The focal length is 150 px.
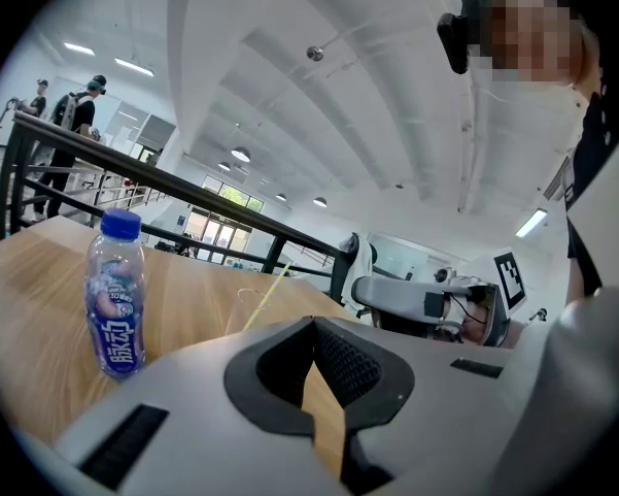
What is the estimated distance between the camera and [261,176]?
6.181m

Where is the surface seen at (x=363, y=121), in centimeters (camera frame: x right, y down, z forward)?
(117.0, -278.7, 273.5)

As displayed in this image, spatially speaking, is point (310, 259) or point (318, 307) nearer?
point (318, 307)

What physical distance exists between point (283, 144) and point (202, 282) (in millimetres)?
5330

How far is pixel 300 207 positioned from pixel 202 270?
677.0 cm

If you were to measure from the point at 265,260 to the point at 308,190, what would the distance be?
6675mm

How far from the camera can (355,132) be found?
315.5cm

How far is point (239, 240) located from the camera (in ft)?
21.471

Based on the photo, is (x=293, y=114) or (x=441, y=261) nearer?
(x=293, y=114)

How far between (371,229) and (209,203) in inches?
218.55

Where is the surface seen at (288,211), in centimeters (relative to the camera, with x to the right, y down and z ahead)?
(-97.9, -171.3, 722.0)

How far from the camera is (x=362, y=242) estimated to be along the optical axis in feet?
3.319

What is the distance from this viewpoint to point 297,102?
9.121 feet

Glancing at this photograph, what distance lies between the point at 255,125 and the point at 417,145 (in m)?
4.391

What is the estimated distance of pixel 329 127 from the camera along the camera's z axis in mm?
3289

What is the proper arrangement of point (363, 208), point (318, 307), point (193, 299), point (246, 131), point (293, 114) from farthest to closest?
point (363, 208) > point (246, 131) > point (293, 114) > point (318, 307) > point (193, 299)

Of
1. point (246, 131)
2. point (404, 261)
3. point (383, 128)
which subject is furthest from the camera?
point (404, 261)

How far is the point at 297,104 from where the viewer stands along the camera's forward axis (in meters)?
2.843

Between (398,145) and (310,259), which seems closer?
(398,145)

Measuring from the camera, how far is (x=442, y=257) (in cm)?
416.8

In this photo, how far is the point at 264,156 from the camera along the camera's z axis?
17.669 ft

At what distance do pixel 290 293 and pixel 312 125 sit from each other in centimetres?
434.5

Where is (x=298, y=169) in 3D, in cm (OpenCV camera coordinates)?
(-45.5, -310.8, 575.3)
